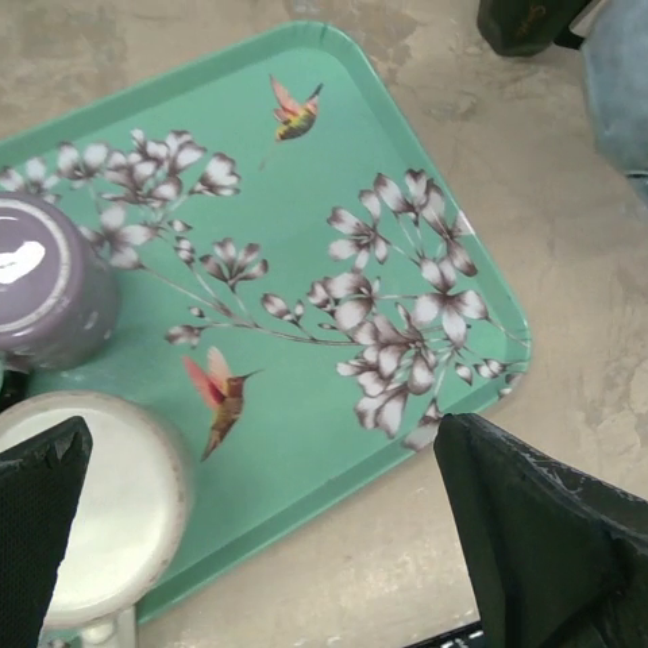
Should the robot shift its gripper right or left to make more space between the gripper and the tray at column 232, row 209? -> right
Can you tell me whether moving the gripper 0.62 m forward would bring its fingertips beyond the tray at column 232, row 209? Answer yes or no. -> Yes
